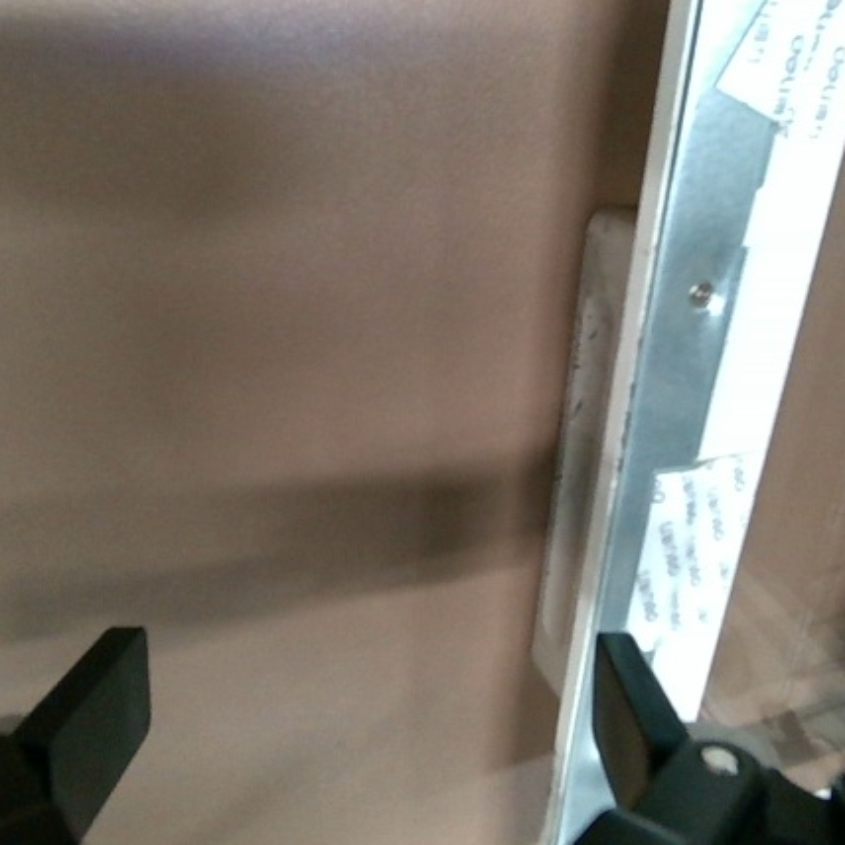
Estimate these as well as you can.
How far would the fingers have to move in a straight line to touch the spot at pixel (583, 449) (centimeters)? Approximately 7 cm.
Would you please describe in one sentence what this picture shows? A close-up view from a gripper shows its black fingers near a slanted metal-and-white strip with printed labels, in front of a plain brownish surface with soft shadows.
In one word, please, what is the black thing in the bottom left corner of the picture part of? Gripper
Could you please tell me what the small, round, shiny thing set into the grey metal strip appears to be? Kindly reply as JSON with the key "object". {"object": "screw"}
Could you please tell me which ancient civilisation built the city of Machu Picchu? The Inca
